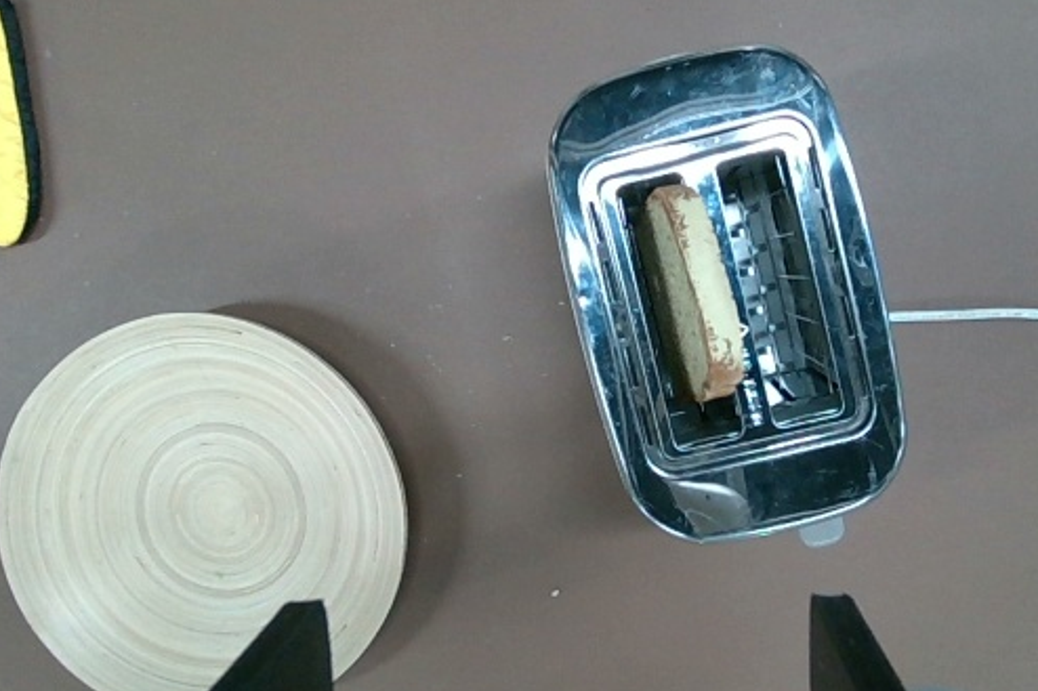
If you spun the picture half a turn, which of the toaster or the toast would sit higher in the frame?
The toaster.
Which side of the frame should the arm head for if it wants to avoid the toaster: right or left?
Left.
